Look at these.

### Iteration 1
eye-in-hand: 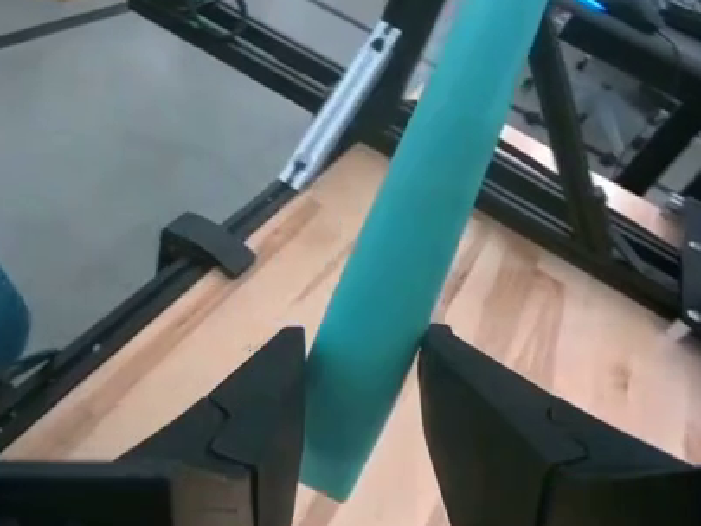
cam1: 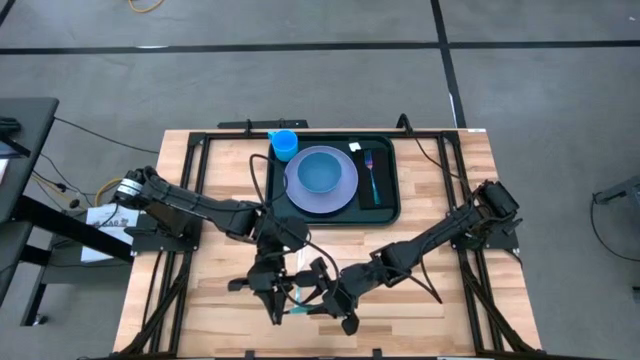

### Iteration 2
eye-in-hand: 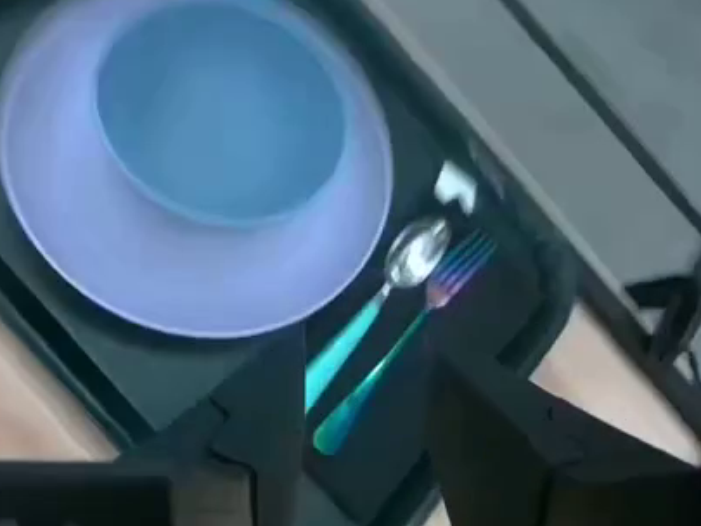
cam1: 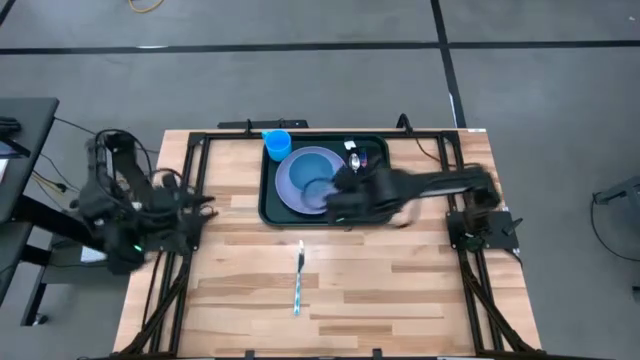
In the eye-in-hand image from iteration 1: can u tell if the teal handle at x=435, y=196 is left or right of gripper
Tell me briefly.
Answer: Right, judging by the image.
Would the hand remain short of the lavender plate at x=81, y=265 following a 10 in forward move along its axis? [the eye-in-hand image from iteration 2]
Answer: No.
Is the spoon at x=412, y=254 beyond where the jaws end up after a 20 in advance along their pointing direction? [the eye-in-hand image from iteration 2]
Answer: No.
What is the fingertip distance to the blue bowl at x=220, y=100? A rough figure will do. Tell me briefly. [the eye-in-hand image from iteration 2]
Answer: Around 11 in to the blue bowl at x=220, y=100.
